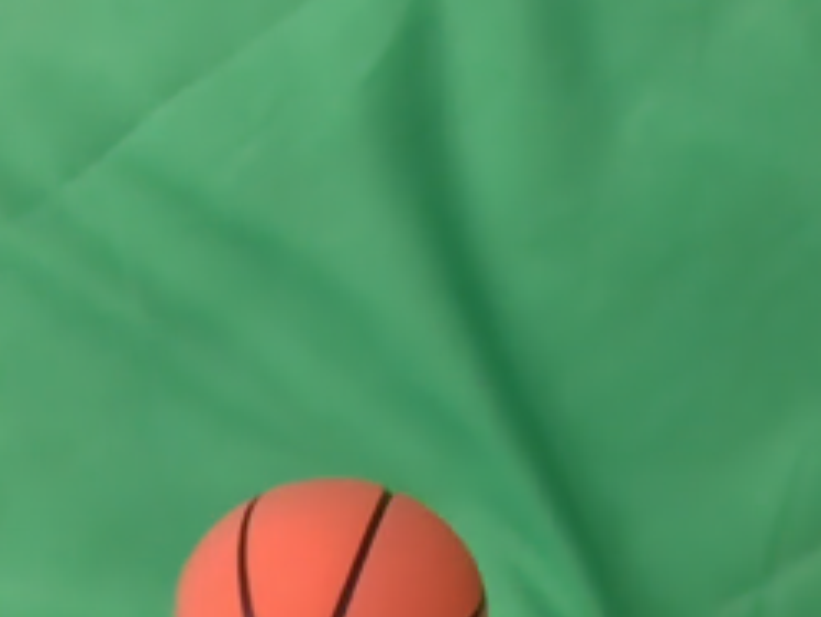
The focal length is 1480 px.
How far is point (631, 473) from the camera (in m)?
0.356
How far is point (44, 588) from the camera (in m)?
0.380
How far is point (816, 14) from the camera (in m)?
0.339
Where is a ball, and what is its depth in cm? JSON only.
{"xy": [328, 582], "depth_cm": 15.7}
